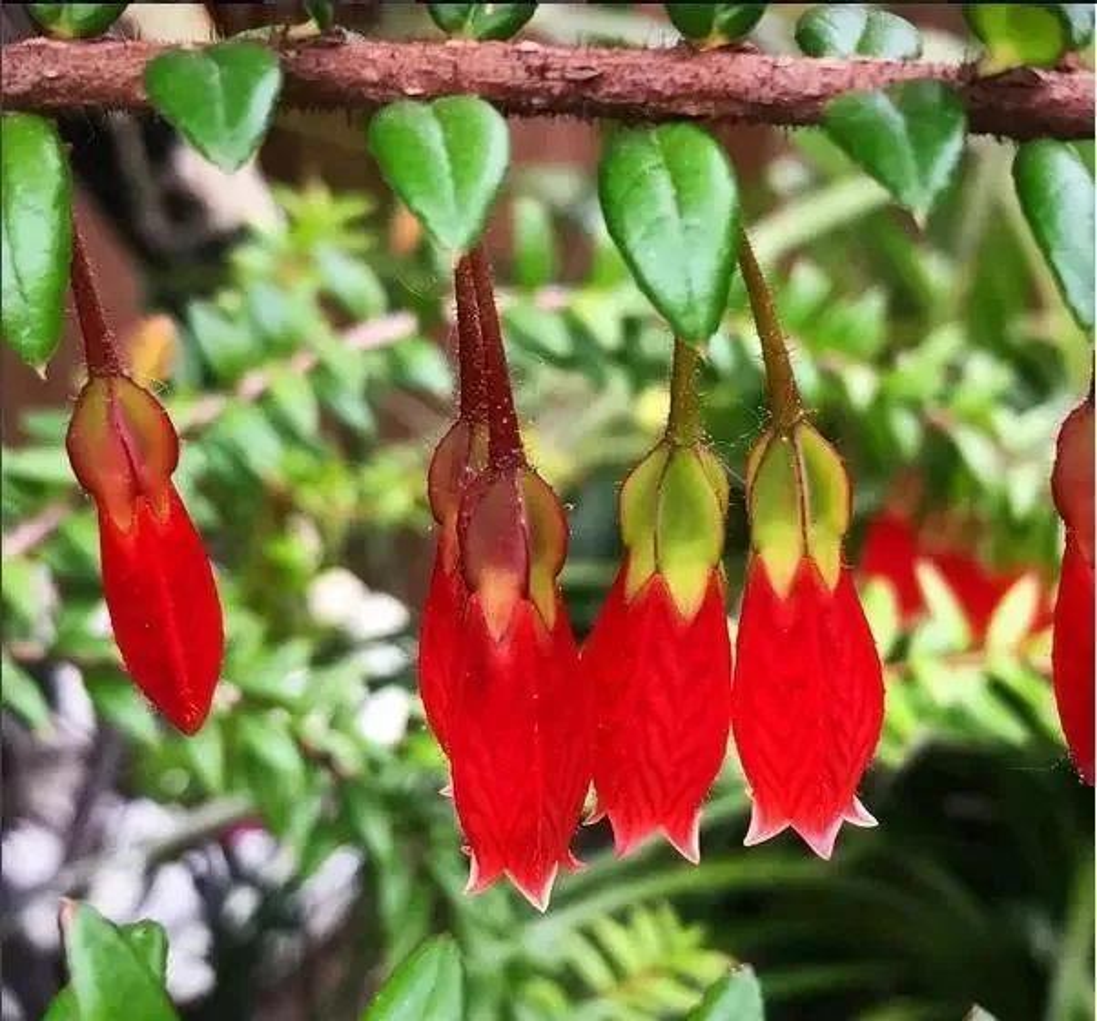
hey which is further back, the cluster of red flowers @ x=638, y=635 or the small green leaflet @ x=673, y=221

cluster of red flowers

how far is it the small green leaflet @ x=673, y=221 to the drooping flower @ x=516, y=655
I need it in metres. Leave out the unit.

0.030

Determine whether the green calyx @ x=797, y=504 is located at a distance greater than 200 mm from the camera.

no

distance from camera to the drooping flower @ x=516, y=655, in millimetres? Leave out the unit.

145

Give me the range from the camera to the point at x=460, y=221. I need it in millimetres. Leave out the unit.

128

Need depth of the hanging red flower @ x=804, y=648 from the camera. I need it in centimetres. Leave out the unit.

14.9

